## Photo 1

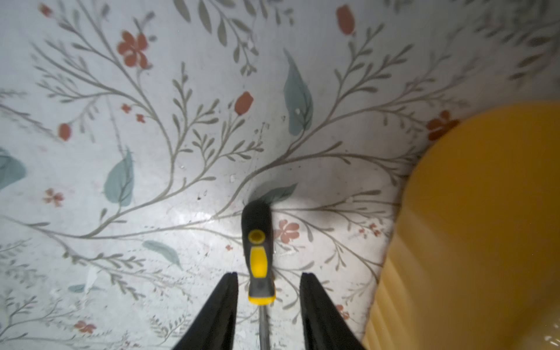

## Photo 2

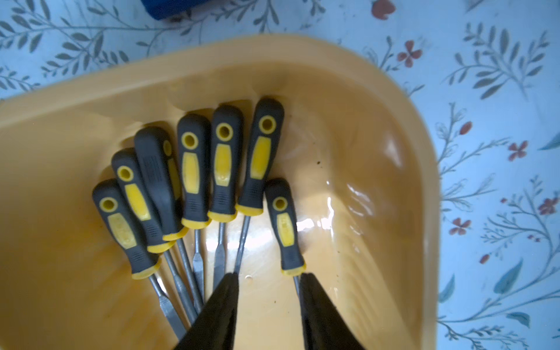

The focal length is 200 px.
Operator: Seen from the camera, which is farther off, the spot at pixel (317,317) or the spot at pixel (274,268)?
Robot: the spot at pixel (274,268)
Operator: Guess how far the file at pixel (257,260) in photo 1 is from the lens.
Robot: approximately 10.1 cm
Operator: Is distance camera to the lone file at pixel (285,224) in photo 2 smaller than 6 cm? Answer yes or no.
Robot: no
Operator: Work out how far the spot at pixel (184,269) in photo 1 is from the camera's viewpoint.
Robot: approximately 12.2 cm
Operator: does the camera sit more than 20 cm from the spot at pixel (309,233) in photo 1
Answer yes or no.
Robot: no
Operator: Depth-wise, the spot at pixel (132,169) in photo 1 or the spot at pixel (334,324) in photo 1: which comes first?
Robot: the spot at pixel (334,324) in photo 1
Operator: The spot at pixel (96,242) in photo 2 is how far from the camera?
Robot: approximately 11.7 cm
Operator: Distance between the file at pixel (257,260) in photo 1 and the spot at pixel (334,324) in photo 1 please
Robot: approximately 4.7 cm
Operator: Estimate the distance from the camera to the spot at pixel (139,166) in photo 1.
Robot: approximately 9.9 cm
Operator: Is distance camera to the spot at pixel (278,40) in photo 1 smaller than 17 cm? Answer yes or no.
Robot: yes
